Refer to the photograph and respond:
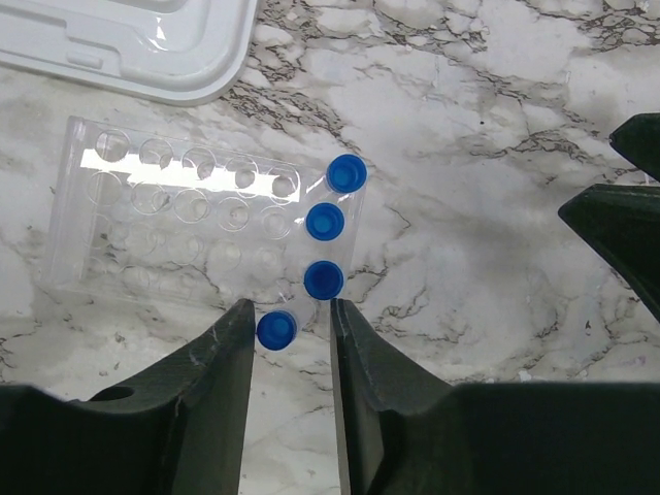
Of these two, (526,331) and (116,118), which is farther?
(526,331)

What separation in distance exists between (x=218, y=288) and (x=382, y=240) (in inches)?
3.54

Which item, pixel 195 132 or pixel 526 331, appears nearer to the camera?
pixel 195 132

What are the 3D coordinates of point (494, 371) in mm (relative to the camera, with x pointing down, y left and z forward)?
(69, -91, 249)

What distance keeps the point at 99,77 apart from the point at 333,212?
146 mm

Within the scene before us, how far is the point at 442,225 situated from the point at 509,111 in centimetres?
7.2

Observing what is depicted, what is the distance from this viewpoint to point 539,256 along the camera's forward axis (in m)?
0.25

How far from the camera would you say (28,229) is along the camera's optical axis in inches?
8.63

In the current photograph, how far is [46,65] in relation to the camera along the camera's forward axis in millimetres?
208

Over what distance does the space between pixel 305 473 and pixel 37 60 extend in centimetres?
24.8

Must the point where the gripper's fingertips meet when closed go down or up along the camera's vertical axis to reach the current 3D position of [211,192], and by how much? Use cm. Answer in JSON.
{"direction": "up", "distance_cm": 4.9}

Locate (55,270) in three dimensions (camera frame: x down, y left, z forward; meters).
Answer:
(0.012, 0.140, 0.221)

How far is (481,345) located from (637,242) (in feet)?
0.43

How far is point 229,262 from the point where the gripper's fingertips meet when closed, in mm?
93

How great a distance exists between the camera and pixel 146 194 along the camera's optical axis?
0.737 feet

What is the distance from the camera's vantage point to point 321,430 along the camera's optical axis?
0.786ft

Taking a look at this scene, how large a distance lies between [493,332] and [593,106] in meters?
0.14

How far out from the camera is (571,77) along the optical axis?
24.8 centimetres

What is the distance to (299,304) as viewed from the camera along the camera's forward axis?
0.24 m

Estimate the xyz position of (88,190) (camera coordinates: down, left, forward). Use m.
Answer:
(-0.029, 0.123, 0.222)

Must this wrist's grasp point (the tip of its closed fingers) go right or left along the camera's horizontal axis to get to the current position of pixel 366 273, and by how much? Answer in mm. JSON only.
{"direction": "right", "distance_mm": 31}

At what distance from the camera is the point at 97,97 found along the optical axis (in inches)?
8.69

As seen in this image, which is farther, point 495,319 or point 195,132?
point 495,319

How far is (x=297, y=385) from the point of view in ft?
0.78

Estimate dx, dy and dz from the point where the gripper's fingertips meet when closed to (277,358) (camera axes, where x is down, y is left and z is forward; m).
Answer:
(0.038, 0.016, 0.087)
